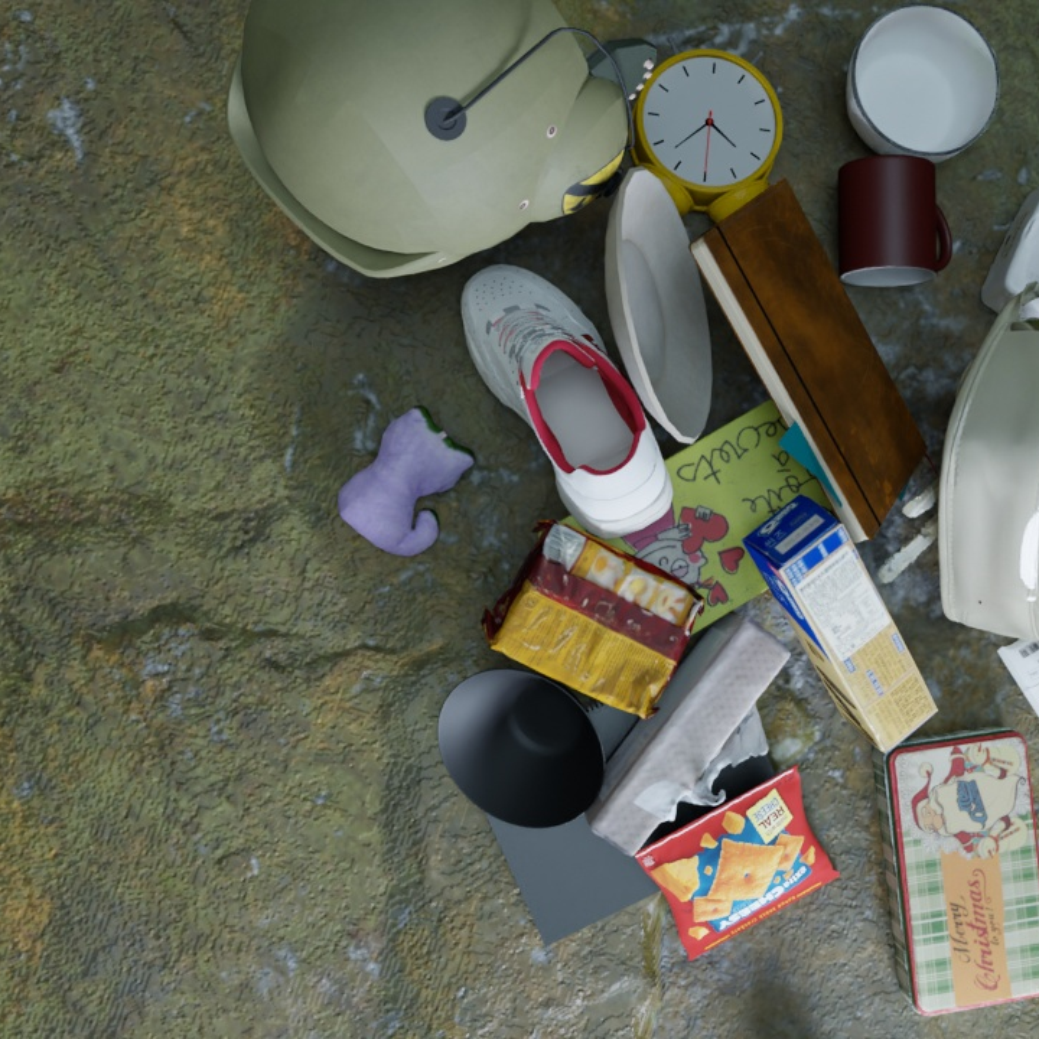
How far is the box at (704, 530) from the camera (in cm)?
96.7
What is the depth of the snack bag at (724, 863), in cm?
96.2
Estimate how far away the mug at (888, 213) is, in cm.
100.6
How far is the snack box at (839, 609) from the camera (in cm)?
94.4
